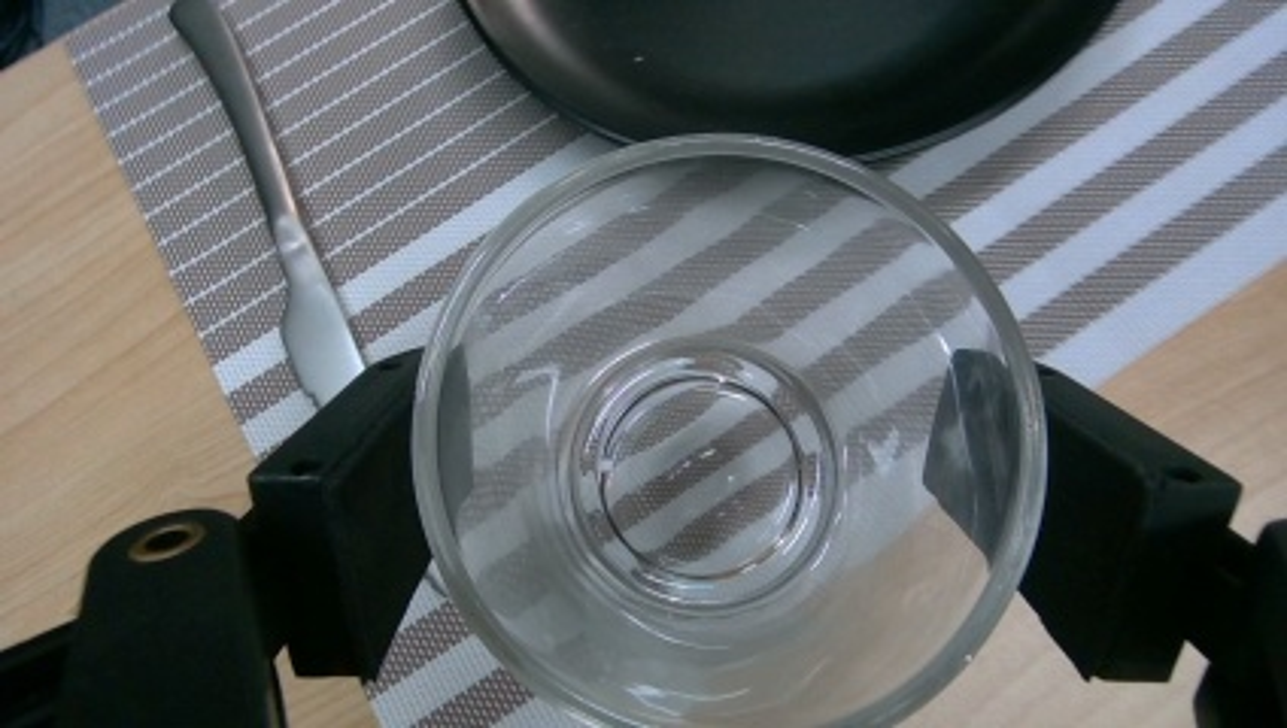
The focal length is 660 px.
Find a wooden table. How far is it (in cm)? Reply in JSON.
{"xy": [89, 350], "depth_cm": 21.1}
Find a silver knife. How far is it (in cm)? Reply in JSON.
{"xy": [283, 229], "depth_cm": 20.9}
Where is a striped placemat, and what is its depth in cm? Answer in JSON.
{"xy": [426, 168], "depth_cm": 21.2}
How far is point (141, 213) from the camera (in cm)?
22.1
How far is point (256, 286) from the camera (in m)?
0.209
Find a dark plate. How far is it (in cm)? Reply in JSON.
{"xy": [790, 59], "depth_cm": 19.7}
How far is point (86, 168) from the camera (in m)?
0.228
